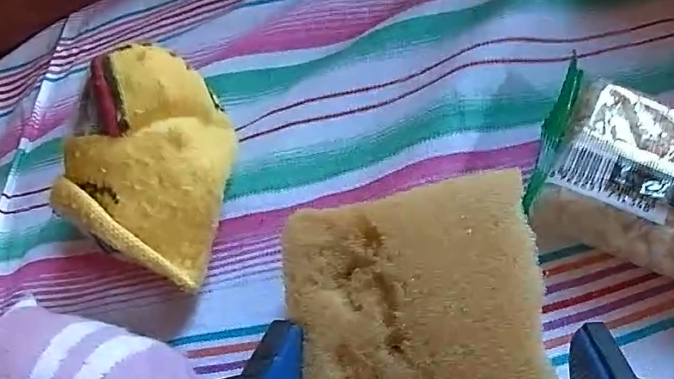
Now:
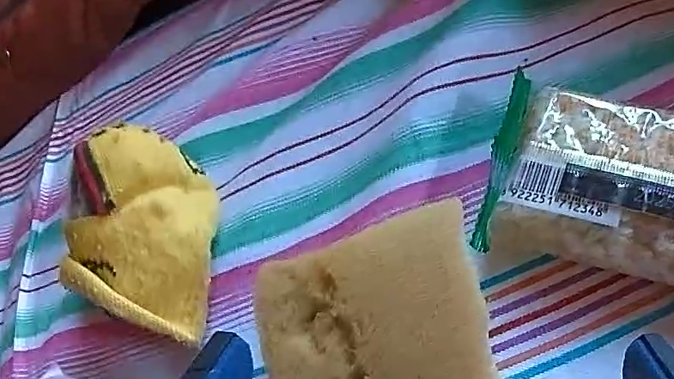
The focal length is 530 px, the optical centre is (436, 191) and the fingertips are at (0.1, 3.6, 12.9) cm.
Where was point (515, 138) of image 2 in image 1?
[564, 124]
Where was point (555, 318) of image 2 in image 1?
[586, 308]
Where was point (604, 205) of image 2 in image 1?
[651, 201]
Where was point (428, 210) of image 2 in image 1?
[484, 178]
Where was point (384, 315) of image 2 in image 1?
[431, 278]
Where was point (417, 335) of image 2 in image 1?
[465, 303]
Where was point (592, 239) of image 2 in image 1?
[635, 233]
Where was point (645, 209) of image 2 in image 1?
out of view
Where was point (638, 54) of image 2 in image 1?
out of view
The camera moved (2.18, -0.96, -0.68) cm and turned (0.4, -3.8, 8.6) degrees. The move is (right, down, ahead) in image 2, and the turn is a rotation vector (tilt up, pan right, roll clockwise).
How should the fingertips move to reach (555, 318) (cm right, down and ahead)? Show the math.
In image 1: (586, 308)
Lens distortion: small
With the camera's turn undone = (586, 308) rotated by (-0.4, 3.8, -8.6) degrees = (642, 288)
Disparity in x = 642 - 555 = 87 px
Pixels from centre = 642 - 436 = 206 px
Depth = (focal length × move right - pixels from centre × move ahead) / disparity = (530 × 2.18 - 206 × (-0.68)) / 87 = (1155.4 - (-140.08)) / 87 = 1295.48 / 87 = 14.9 cm
Right of the camera ≈ 3.5 cm
Down from the camera ≈ 3.7 cm
From the fingertips = (right, down, depth) - fingertips = (3.5, 3.7, 14.9) - (0.1, 3.6, 12.9) = (3.4, 0.1, 2.0) cm
Between the fingers? no
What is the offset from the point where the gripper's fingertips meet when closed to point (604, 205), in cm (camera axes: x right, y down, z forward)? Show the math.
In image 1: (651, 201)
Lens distortion: too large to triangulate
Depth ≈ 13.8 cm
Right of the camera = (x - centre x) × depth / focal length = (604 - 436) × 13.8 / 530 = 4.4 cm
Down from the camera = (y - centre y) × depth / focal length = (205 - 191) × 13.8 / 530 = 0.4 cm
From the fingertips = (right, down, depth) - fingertips = (4.4, 0.4, 13.8) - (0.1, 3.6, 12.9) = (4.3, -3.2, 0.9) cm
Between the fingers? no
